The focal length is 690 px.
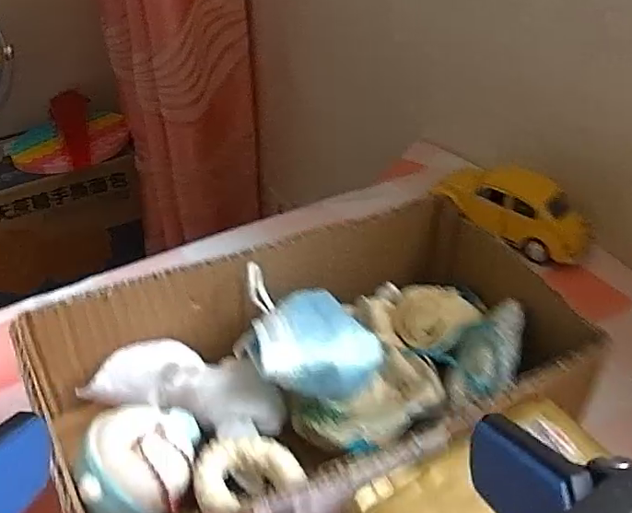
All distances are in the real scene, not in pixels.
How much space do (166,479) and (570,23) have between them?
0.366 meters

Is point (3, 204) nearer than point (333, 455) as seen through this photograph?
No

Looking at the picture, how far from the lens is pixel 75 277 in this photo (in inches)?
40.86

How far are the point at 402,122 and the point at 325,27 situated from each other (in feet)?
0.481

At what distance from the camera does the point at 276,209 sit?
0.939 metres

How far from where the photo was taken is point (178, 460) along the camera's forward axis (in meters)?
0.248

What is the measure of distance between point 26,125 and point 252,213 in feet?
1.561

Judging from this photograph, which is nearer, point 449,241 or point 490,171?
point 449,241

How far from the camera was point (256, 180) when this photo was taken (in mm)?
940

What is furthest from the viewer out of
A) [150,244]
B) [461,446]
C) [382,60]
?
[150,244]

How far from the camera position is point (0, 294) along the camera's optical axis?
3.230 ft

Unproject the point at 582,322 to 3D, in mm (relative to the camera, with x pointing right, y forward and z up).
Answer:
(118, 287, -29)

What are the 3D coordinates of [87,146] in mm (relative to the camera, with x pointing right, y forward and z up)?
(-343, 990, 167)

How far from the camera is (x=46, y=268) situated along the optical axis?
3.290 feet

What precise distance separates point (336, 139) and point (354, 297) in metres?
0.404

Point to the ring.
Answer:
[251,473]

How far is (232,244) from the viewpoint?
0.458 meters

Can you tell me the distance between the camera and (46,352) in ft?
0.978
